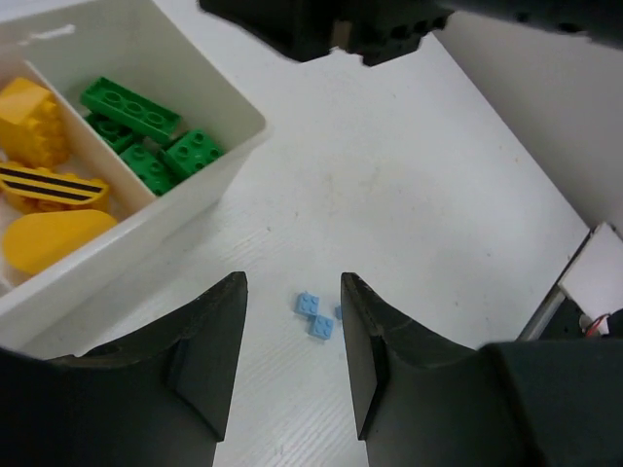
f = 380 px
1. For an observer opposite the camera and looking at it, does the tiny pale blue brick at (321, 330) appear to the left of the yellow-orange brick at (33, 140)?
yes
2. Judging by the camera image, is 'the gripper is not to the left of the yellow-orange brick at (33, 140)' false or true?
true
